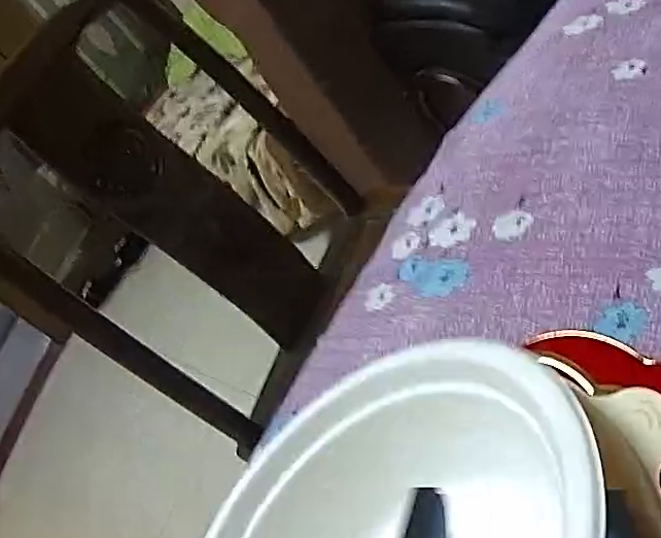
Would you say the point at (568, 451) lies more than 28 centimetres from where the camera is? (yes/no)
no

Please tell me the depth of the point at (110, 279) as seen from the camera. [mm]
2869

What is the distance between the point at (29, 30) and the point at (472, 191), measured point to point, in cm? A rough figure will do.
304

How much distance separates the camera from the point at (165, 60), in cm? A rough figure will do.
293

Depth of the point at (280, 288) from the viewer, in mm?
825

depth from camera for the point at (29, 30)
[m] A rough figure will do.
2.68

